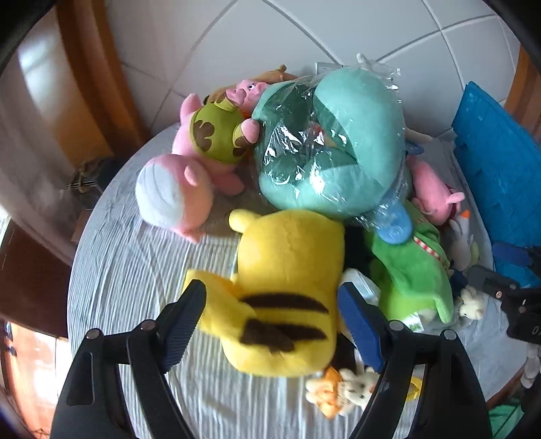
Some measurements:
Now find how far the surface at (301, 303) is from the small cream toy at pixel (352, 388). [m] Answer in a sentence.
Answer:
The estimated distance from the surface at (301, 303) to the small cream toy at pixel (352, 388) is 0.140 metres.
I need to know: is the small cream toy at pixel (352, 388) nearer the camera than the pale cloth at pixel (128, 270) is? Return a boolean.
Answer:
true
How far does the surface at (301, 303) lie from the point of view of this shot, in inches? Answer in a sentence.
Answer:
The surface at (301, 303) lies at roughly 7.9 inches from the camera.
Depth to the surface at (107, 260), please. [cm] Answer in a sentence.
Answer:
From the lens, the surface at (107, 260) is about 35.5 centimetres away.
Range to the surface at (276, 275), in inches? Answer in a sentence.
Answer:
The range from the camera to the surface at (276, 275) is 8.4 inches.
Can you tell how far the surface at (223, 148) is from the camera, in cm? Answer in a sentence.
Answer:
From the lens, the surface at (223, 148) is about 34.0 centimetres away.
